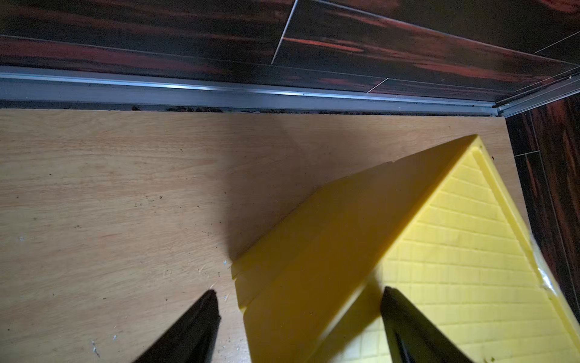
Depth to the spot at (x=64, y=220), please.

22.6 centimeters

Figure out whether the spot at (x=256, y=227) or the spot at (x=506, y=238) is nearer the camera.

the spot at (x=506, y=238)

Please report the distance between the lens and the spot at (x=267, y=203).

31.2 centimeters

